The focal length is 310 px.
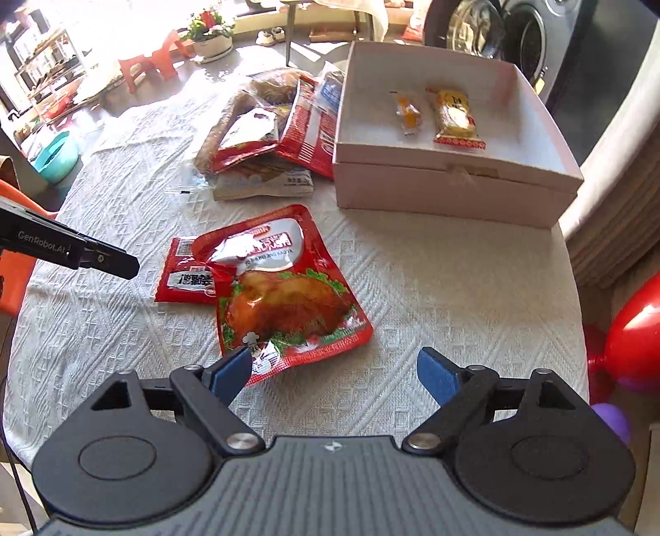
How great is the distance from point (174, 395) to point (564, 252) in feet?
0.964

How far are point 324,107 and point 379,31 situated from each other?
1429 millimetres

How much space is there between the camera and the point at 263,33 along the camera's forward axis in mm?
1465

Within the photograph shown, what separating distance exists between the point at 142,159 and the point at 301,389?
32.6 cm

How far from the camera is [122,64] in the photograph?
49.63 inches

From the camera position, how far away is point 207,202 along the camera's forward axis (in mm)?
261

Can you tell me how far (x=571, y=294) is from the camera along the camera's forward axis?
0.202 metres

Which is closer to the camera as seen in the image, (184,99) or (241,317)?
(241,317)

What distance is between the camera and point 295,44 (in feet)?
4.759

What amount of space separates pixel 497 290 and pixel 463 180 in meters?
0.085

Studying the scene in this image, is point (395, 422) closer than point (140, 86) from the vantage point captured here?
Yes

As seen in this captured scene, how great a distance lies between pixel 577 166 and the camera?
0.549 feet

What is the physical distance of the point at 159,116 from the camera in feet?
1.120

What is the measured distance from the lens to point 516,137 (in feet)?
0.881

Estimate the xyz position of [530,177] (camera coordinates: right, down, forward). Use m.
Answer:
(0.140, -0.072, 0.178)

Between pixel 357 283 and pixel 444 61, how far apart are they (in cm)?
27.5

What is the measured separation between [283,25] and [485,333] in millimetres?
2154

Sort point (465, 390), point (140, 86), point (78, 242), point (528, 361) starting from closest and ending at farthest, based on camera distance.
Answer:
point (465, 390), point (78, 242), point (528, 361), point (140, 86)

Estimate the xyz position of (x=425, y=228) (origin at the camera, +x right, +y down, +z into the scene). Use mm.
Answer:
(73, -41, 234)

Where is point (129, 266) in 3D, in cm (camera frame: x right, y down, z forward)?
(-15.0, -0.9, 19.0)

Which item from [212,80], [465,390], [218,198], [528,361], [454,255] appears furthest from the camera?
[212,80]

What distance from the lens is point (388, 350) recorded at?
19.7 centimetres

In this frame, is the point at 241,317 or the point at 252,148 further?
the point at 252,148
